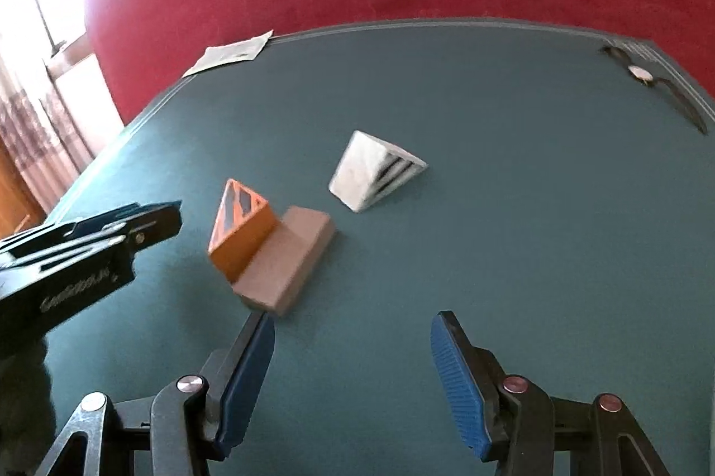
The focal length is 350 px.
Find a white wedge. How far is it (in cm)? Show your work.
Pixel: (375, 172)
Endpoints: (358, 213), (393, 144)
Apparent size = sqrt((393 - 358)**2 + (213 - 144)**2) = 77 px
Physical size ~ 4.3 cm
Depth = focal length * physical size / apparent size = 350 * 4.3 / 77 = 19.5 cm
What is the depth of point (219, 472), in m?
0.11
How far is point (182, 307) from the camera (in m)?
0.17
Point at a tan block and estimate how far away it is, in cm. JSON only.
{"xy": [288, 261], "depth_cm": 16.2}
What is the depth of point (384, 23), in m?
0.44
